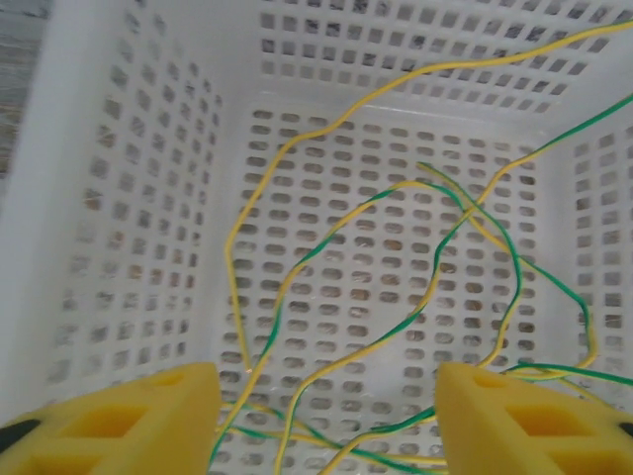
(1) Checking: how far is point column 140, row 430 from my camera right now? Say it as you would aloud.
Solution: Six centimetres.
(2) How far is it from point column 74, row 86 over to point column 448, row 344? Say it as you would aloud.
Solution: Twenty centimetres.
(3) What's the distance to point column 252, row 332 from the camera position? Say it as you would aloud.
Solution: Twenty centimetres.
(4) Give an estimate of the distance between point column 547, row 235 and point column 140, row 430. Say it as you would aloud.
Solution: Twenty-three centimetres.
